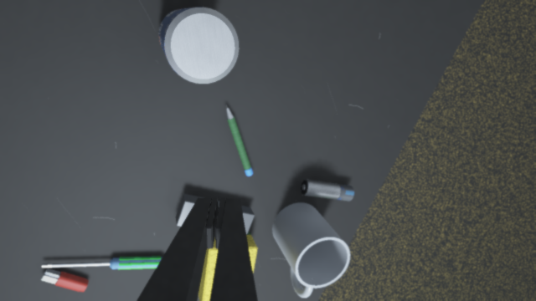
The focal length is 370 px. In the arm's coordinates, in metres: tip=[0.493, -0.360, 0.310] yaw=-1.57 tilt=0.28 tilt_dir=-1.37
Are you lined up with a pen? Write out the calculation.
Pen: at (239, 142)
Where the gripper would land: (173, 84)
Error right in the image ≈ 0.071 m
Error up in the image ≈ -0.068 m
Image right, in the arm's axes = (cos(yaw), sin(yaw)) = (cos(-1.57), sin(-1.57)) = (0.001, -1.000)
Image up, in the arm's axes = (-sin(yaw), cos(yaw)) = (1.000, 0.001)
Move = error right · image right + error up · image up = 0.071 · (0.001, -1.000) + (-0.068) · (1.000, 0.001) = (-0.068, -0.071) m
Goal = tip + move = (0.493, -0.360) + (-0.068, -0.071) = (0.425, -0.431) m
Length of the move = √((-0.068)² + (-0.071)²) = 0.098 m
Lined up (within 0.02 m)? 0.098 ≥ 0.02, so no
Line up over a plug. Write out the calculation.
Plug: at (65, 280)
Where the gripper would land: (173, 84)
Error right in the image ≈ -0.130 m
Error up in the image ≈ -0.219 m
Image right, in the arm's axes = (cos(yaw), sin(yaw)) = (cos(-1.57), sin(-1.57)) = (0.001, -1.000)
Image up, in the arm's axes = (-sin(yaw), cos(yaw)) = (1.000, 0.001)
Move = error right · image right + error up · image up = -0.130 · (0.001, -1.000) + (-0.219) · (1.000, 0.001) = (-0.219, 0.130) m
Goal = tip + move = (0.493, -0.360) + (-0.219, 0.130) = (0.274, -0.230) m
Length of the move = √((-0.219)² + 0.130²) = 0.255 m
Lined up before moving (within 0.02 m)? 0.255 ≥ 0.02, so no
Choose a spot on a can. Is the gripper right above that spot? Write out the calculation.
Can: at (199, 43)
Where the gripper would land: (173, 84)
Error right in the image ≈ 0.012 m
Error up in the image ≈ 0.051 m
Image right, in the arm's axes = (cos(yaw), sin(yaw)) = (cos(-1.57), sin(-1.57)) = (0.001, -1.000)
Image up, in the arm's axes = (-sin(yaw), cos(yaw)) = (1.000, 0.001)
Move = error right · image right + error up · image up = 0.012 · (0.001, -1.000) + 0.051 · (1.000, 0.001) = (0.051, -0.012) m
Goal = tip + move = (0.493, -0.360) + (0.051, -0.012) = (0.544, -0.372) m
Length of the move = √(0.051² + (-0.012)²) = 0.052 m
Lined up (within 0.02 m)? 0.052 ≥ 0.02, so no
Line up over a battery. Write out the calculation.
Battery: at (327, 190)
Where the gripper would land: (173, 84)
Error right in the image ≈ 0.185 m
Error up in the image ≈ -0.136 m
Image right, in the arm's axes = (cos(yaw), sin(yaw)) = (cos(-1.57), sin(-1.57)) = (0.001, -1.000)
Image up, in the arm's axes = (-sin(yaw), cos(yaw)) = (1.000, 0.001)
Move = error right · image right + error up · image up = 0.185 · (0.001, -1.000) + (-0.136) · (1.000, 0.001) = (-0.136, -0.185) m
Goal = tip + move = (0.493, -0.360) + (-0.136, -0.185) = (0.357, -0.545) m
Length of the move = √((-0.136)² + (-0.185)²) = 0.230 m
Lined up before moving (within 0.02 m)? 0.230 ≥ 0.02, so no
